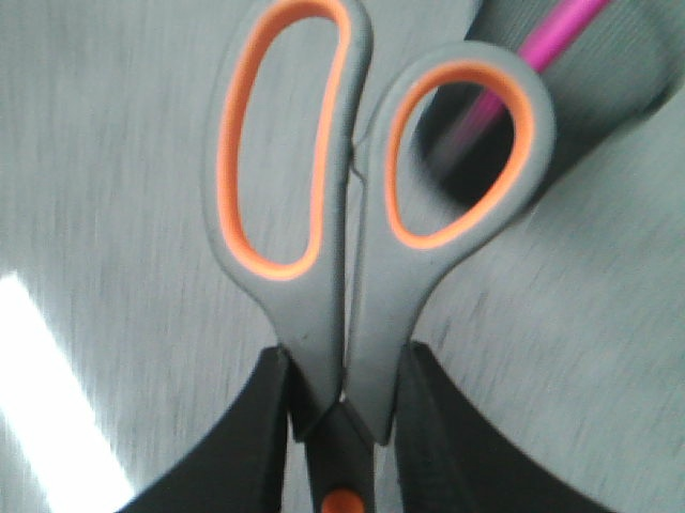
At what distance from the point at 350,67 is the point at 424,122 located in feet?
0.606

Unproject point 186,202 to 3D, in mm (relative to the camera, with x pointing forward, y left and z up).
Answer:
(264, 80, 22)

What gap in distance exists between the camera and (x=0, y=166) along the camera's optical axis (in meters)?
0.254

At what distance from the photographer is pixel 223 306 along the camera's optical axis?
0.248 meters

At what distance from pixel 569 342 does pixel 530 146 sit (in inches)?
7.65

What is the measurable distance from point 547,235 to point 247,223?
0.163 meters

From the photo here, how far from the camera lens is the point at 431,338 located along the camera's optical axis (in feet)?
0.854

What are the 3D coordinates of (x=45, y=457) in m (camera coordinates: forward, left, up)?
(0.216, 0.123, -0.087)

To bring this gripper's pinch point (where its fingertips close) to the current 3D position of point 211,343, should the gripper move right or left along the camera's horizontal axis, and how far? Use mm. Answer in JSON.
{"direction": "left", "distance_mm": 63}

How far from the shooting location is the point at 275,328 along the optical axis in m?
0.111

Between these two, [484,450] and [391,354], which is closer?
[484,450]

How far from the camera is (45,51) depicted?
27.7cm

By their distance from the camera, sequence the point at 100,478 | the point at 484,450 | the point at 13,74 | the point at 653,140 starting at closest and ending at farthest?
1. the point at 484,450
2. the point at 100,478
3. the point at 13,74
4. the point at 653,140

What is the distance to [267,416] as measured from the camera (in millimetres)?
85

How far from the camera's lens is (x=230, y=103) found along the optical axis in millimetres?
122

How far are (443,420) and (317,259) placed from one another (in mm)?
42

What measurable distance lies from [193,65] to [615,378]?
10.90 inches

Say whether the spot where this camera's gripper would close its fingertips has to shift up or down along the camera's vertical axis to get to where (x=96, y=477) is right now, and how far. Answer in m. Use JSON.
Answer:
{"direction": "down", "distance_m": 0.063}

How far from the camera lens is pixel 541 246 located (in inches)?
11.31

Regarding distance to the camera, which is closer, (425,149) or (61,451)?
(61,451)

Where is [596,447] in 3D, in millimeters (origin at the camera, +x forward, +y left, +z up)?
(254, -120, -97)

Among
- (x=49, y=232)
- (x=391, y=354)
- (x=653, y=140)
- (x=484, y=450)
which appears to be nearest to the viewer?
(x=484, y=450)

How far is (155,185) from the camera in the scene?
0.865ft

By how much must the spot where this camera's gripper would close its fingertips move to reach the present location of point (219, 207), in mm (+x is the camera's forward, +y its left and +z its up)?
(2, 30, 40)

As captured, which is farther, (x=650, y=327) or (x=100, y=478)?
(x=650, y=327)

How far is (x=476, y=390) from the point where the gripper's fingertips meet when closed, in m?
0.156
